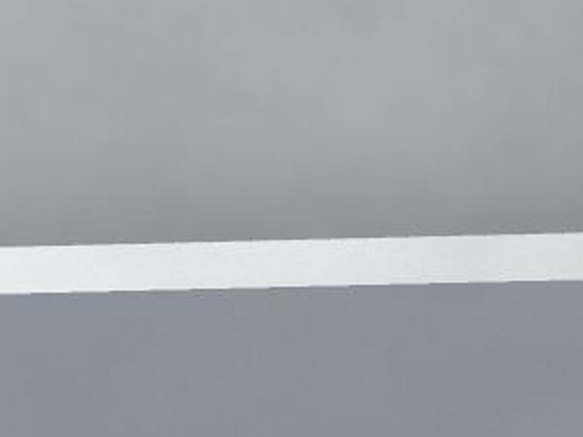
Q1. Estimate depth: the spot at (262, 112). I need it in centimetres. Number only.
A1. 62.9

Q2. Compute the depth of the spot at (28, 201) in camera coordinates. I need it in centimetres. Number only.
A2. 64.9

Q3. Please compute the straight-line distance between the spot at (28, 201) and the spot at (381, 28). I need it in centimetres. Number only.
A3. 12.3

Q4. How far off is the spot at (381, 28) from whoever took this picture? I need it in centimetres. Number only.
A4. 61.2

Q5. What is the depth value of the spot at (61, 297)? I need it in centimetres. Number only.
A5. 32.1

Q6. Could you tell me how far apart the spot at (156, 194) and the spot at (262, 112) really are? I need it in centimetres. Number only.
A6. 4.3

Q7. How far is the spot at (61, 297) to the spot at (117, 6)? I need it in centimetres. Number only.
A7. 30.2

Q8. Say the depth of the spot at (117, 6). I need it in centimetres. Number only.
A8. 61.4

